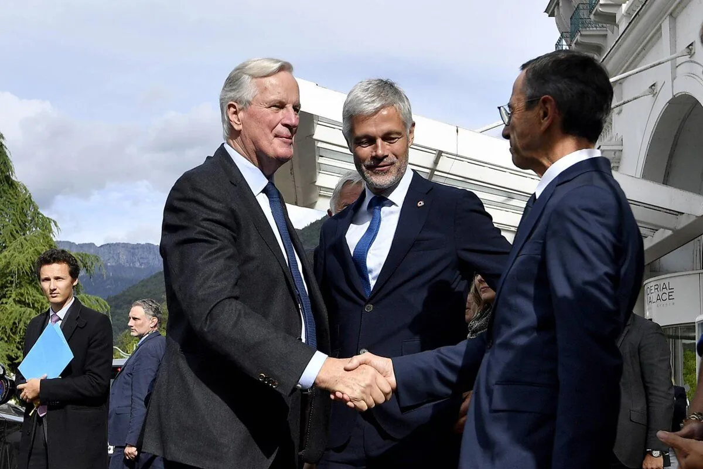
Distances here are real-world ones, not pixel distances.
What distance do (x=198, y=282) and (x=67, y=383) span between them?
318 centimetres

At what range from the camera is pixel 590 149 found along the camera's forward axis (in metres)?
3.01

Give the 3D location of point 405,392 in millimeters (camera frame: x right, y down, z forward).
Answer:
(193, 562, 3559)

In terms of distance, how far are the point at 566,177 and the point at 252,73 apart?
1.50 meters

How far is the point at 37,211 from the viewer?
1714 inches

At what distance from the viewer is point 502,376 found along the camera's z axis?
2.82m

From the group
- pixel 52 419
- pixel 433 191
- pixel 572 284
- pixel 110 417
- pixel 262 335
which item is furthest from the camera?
pixel 110 417

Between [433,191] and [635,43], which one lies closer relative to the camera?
[433,191]

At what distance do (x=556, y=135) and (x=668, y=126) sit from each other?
66.2 feet

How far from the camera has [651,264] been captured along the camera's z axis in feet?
83.3

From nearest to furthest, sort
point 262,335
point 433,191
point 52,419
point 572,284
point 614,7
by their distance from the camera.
point 572,284, point 262,335, point 433,191, point 52,419, point 614,7

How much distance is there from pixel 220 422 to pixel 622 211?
152cm

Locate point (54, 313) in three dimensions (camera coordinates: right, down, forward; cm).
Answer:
(-198, 53, 667)

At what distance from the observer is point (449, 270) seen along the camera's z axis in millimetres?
3811

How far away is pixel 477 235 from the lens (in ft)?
12.6

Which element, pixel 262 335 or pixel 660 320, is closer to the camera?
pixel 262 335

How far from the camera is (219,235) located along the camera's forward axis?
11.3 ft

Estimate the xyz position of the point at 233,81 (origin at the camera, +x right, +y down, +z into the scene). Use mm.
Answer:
(-468, -607, 3961)

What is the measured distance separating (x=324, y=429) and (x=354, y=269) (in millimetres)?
619

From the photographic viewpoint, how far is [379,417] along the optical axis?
3648mm

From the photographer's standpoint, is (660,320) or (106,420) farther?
(660,320)

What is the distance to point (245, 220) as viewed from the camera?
3582 millimetres

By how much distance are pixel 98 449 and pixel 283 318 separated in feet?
10.7
